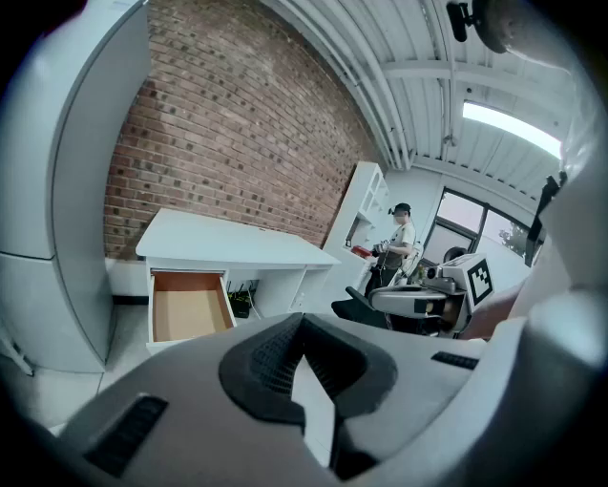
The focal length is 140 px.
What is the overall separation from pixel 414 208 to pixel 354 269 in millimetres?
1942

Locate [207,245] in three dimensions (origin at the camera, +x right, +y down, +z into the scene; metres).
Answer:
(-0.404, 0.011, 0.539)

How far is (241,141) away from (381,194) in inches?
81.23

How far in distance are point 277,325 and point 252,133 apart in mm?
1202

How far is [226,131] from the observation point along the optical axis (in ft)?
2.43

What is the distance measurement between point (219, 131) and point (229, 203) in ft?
1.68

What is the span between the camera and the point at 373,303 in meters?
0.20

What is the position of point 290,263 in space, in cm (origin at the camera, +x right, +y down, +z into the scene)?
(-7.3, 10.7, 77.7)

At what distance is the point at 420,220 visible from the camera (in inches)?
90.70

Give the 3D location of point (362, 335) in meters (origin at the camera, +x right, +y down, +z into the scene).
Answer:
(0.030, 0.047, 0.064)

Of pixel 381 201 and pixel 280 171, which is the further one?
pixel 381 201

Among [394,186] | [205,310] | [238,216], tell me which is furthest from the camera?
[394,186]

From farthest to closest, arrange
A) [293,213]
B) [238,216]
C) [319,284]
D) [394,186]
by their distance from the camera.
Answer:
[394,186] > [293,213] > [319,284] > [238,216]

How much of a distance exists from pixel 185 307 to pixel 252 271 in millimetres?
742

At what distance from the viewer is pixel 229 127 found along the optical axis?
29.13 inches

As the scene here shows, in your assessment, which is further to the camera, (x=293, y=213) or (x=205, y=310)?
(x=293, y=213)

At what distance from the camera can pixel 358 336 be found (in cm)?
6.3

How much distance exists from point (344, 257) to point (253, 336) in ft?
5.95

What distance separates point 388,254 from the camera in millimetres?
1576

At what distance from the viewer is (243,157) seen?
0.90 m

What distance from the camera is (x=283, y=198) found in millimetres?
1291

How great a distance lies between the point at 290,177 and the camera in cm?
124.3

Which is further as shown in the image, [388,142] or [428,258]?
[428,258]
